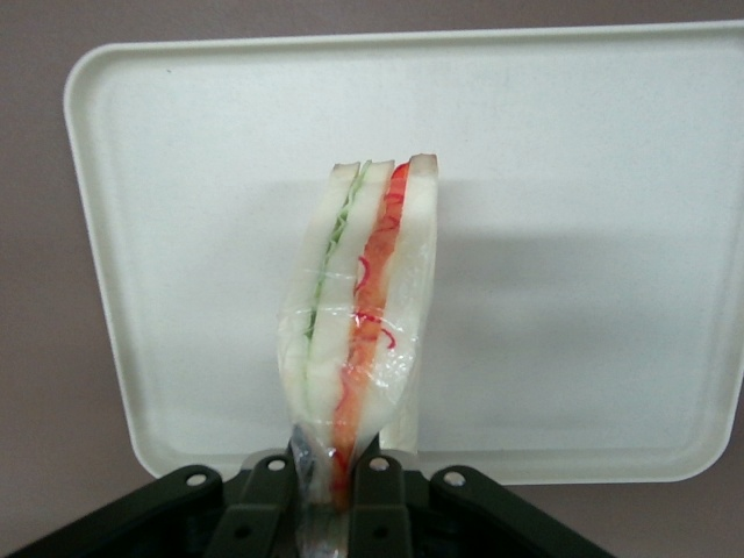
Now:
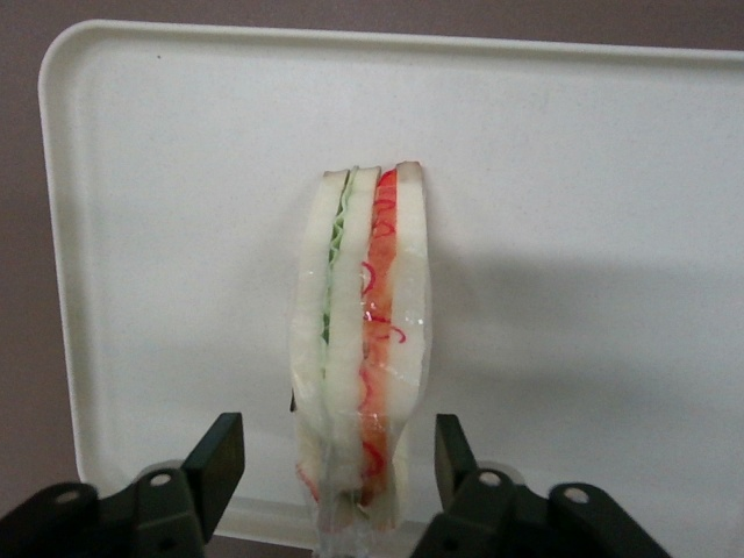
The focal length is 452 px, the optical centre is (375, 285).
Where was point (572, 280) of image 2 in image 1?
[544, 227]
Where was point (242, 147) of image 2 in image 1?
[251, 143]
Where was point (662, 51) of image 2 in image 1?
[596, 29]
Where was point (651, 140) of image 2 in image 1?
[596, 102]
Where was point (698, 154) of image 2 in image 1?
[634, 110]
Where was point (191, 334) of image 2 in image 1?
[222, 313]
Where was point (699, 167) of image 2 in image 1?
[636, 121]
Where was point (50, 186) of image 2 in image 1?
[83, 196]
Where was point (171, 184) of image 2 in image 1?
[191, 183]
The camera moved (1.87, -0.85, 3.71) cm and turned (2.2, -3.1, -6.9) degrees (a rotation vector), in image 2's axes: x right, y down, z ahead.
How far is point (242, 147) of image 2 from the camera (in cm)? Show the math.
In image 1: (251, 143)
Lens distortion: small
Corrected for the turn = (251, 143) rotated by (-2.2, 3.1, 6.9) degrees = (295, 151)
Parallax in x = 295 - 242 = 53 px
Pixels from centre = 295 - 375 = -80 px
Depth = (focal length · move right - pixels from centre · move ahead) / parallax = (452 · 1.87 - (-80) · 3.71) / 53 = (845.24 - (-296.8)) / 53 = 1142.04 / 53 = 21.5 cm
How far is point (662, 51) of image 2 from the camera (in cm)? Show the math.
In image 1: (596, 29)
Lens distortion: small
Corrected for the turn = (596, 29) rotated by (-2.2, 3.1, 6.9) degrees = (651, 74)
Parallax in y = 74 - 51 = 23 px
Pixels from centre = 74 - 285 = -211 px
Depth = (focal length · move down - pixels from centre · move ahead) / parallax = (452 · (-0.85) - (-211) · 3.71) / 23 = (-384.2 - (-782.81)) / 23 = 398.61 / 23 = 17.3 cm
